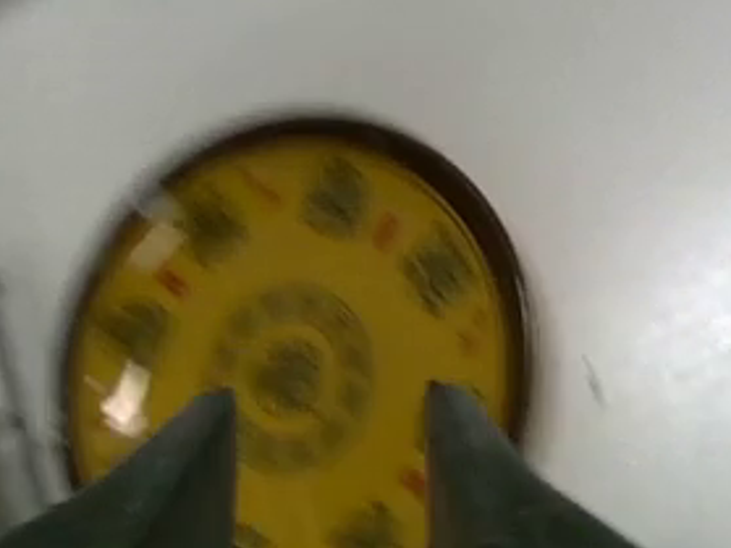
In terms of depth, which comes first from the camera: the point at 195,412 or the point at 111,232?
the point at 195,412
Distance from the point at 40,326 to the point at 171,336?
5.8cm
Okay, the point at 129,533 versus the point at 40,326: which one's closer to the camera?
the point at 129,533
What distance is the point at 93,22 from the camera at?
37.0cm
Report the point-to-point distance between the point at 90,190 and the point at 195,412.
23.4cm
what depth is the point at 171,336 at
31.5cm
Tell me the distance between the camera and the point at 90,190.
35.1cm
